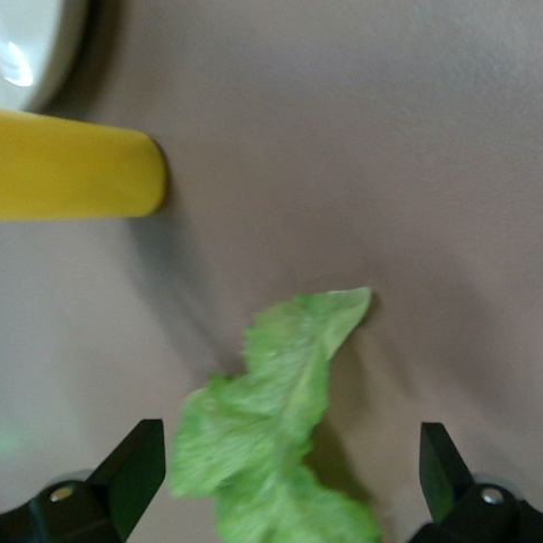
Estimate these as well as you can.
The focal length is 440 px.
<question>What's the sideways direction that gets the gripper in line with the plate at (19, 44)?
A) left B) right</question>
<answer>A</answer>
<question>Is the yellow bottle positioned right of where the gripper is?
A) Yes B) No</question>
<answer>B</answer>
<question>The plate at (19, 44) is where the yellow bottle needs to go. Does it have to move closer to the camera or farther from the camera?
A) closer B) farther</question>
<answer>B</answer>
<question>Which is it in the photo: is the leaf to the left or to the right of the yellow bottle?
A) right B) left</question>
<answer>A</answer>
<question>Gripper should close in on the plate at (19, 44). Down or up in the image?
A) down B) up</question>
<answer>B</answer>
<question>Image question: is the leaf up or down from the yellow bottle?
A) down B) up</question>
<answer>A</answer>
